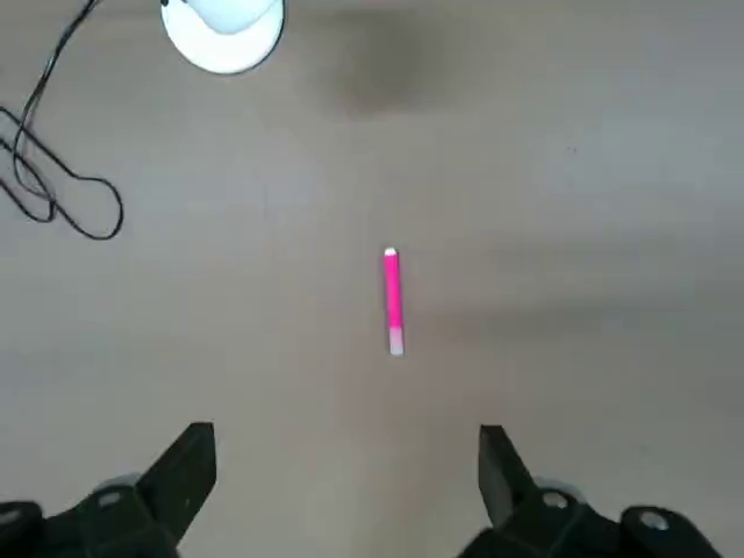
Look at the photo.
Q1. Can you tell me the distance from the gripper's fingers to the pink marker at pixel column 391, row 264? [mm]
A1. 408mm.

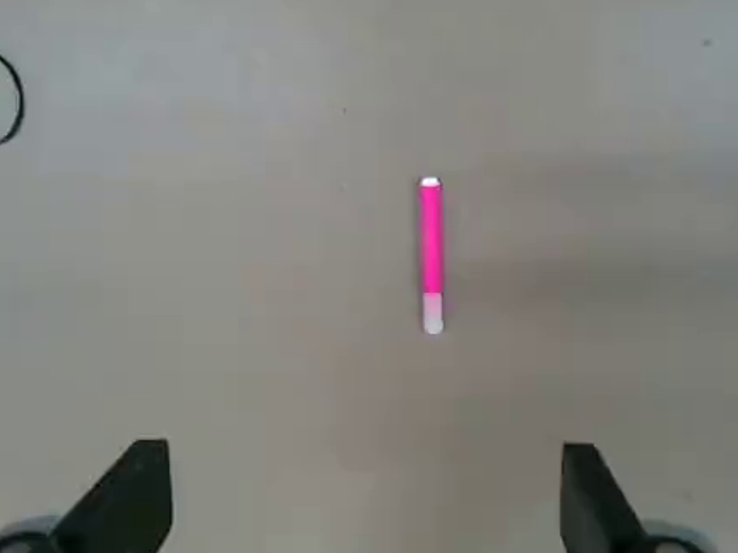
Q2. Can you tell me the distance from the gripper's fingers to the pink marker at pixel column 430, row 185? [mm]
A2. 407mm.

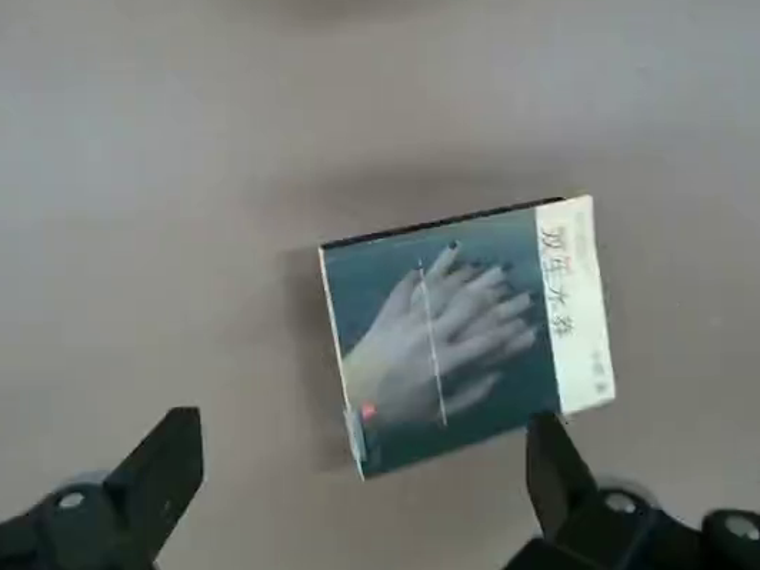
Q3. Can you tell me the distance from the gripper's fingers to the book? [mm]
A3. 248mm.

